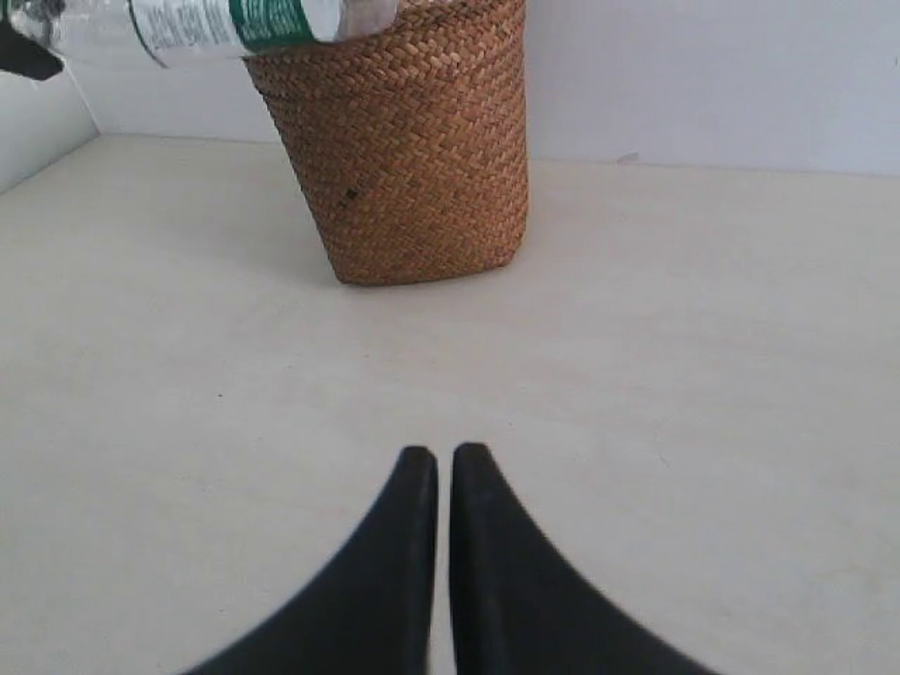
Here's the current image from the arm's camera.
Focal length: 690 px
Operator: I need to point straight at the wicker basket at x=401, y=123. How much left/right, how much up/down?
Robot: Slide 1 inch left and 1 inch up.
